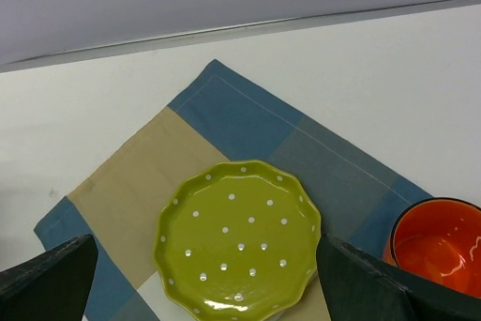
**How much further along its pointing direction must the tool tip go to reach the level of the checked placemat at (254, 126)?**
Roughly 12in ahead of the tips.

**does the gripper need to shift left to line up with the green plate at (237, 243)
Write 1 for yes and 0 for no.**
0

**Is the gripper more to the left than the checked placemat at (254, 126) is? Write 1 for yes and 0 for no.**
1

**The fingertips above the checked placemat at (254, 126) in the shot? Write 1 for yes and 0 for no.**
0.

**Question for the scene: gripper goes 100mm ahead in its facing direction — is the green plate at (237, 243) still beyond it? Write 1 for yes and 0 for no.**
1

